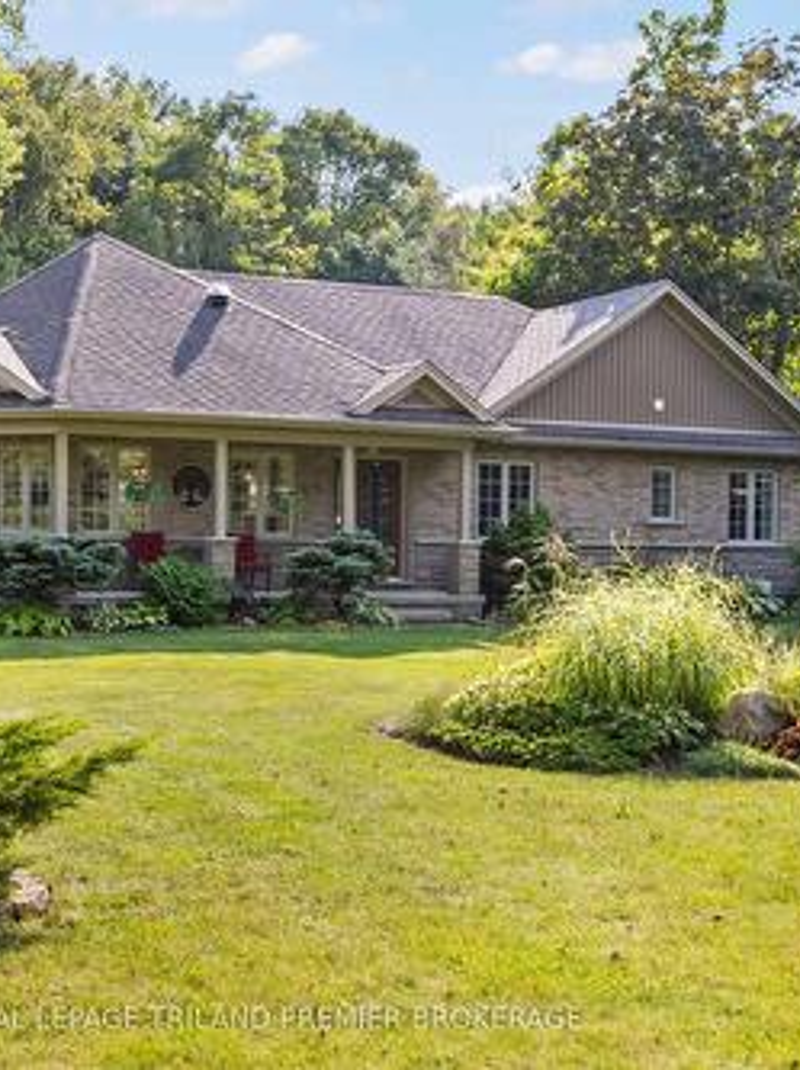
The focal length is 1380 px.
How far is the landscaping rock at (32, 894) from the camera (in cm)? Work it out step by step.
Endpoints: (25, 870), (25, 918)
Real size ≈ 19.1 cm
Apparent size = 918 − 870 = 48 px
Distance = focal length × real size / apparent size = 1380 × 19.1 / 48 = 549.1 cm
